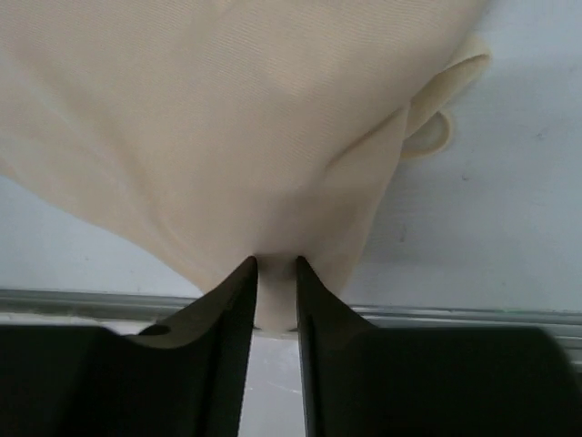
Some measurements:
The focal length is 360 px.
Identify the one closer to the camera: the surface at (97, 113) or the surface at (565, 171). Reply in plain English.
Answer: The surface at (565, 171) is closer to the camera.
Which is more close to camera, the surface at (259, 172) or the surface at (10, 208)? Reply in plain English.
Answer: Going with the surface at (259, 172).
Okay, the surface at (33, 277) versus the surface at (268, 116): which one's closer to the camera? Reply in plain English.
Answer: The surface at (268, 116) is closer to the camera.
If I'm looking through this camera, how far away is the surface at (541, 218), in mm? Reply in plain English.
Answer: About 177 mm.
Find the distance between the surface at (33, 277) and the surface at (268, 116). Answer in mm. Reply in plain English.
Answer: I'd say 281 mm.
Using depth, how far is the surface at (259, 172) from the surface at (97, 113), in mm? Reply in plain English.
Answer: It's about 97 mm.
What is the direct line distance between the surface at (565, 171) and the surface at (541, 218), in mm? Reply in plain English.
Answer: approx 27 mm
